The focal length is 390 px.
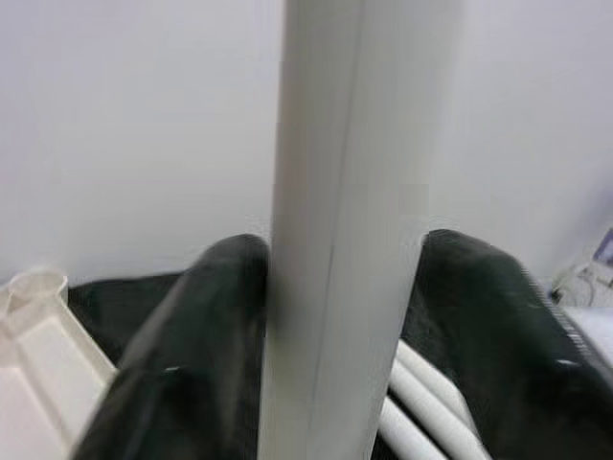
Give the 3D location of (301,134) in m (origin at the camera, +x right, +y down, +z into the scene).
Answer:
(-0.002, -0.016, 0.068)

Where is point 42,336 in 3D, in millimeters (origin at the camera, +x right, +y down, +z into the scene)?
(-293, 119, 420)

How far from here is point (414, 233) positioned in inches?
3.00

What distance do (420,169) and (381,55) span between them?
0.021m

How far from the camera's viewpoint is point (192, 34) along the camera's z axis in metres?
0.426

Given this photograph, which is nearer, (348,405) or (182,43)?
(348,405)

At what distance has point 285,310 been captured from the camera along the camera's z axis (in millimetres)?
82

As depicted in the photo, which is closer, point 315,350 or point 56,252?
point 315,350

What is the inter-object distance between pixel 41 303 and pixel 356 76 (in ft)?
1.648

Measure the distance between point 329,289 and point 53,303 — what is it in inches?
18.99

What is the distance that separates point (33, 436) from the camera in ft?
1.062

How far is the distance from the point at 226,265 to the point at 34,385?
0.396 metres

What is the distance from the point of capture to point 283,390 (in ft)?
0.305

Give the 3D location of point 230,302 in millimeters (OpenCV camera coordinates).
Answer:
(-16, 14, 75)

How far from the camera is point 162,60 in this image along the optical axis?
1.382ft

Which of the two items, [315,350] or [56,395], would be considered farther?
[56,395]

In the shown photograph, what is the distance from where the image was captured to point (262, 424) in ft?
0.339

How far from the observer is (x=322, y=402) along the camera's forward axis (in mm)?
90

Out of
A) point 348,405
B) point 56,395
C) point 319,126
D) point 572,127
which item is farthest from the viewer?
point 572,127

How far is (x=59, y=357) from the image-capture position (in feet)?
1.318

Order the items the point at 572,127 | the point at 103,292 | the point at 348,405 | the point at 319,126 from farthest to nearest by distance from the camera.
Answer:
the point at 572,127 → the point at 103,292 → the point at 348,405 → the point at 319,126

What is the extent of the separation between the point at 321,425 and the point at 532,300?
5.7 centimetres
